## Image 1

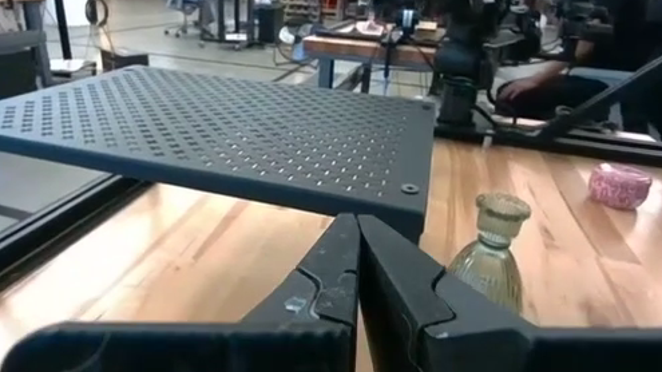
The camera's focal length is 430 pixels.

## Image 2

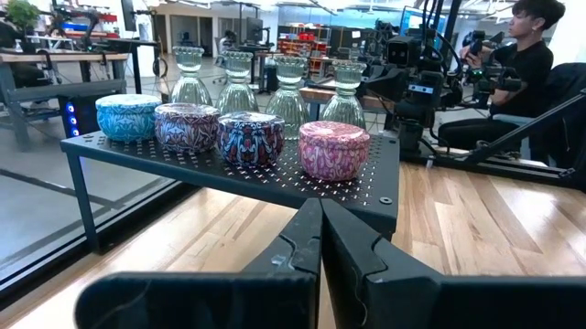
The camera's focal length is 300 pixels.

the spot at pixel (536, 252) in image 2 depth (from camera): 0.41 m
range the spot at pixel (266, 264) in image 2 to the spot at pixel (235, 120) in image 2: 0.21 m
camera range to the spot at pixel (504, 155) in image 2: 0.77 m
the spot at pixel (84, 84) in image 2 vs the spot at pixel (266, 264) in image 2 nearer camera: the spot at pixel (266, 264) in image 2
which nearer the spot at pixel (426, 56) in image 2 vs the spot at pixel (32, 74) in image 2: the spot at pixel (426, 56) in image 2
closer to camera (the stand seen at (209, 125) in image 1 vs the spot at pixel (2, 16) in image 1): the stand seen at (209, 125) in image 1
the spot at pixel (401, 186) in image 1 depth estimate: 0.23 m
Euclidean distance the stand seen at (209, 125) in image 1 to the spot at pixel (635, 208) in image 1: 0.53 m
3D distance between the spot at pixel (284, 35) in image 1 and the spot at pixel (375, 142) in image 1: 4.15 m
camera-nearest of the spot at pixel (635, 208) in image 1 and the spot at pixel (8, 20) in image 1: the spot at pixel (635, 208) in image 1
